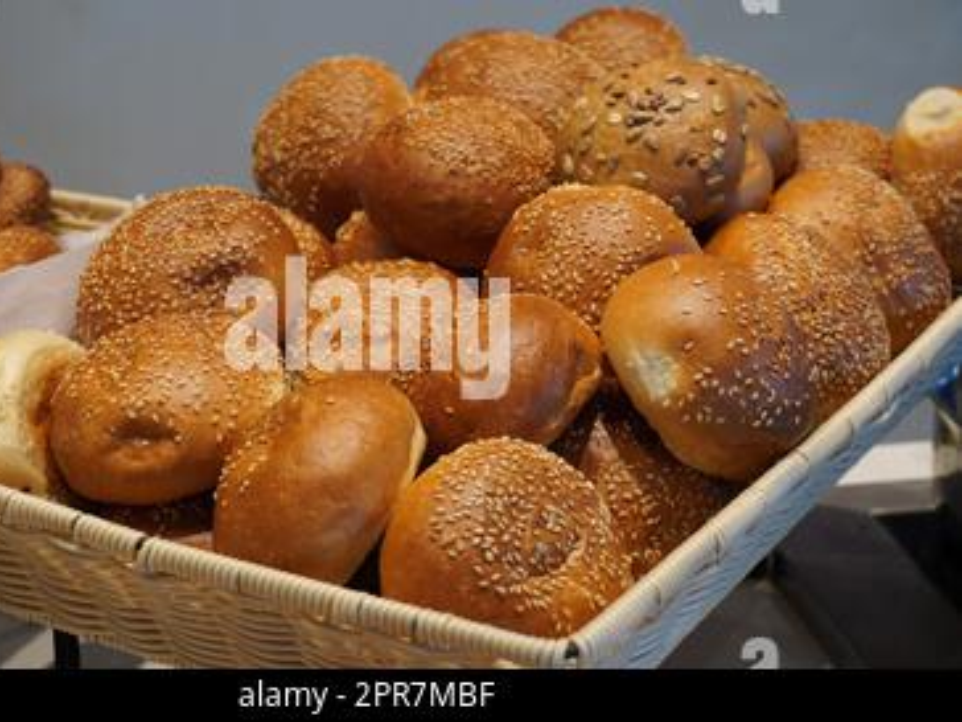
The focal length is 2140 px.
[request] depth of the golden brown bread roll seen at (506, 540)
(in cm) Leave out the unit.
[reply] 84
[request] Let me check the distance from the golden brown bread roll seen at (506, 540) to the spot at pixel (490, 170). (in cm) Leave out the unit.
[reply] 23
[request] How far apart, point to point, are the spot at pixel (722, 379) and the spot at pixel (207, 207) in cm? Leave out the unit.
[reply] 27
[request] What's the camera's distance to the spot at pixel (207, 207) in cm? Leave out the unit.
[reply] 103
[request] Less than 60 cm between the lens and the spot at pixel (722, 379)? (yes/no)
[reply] No
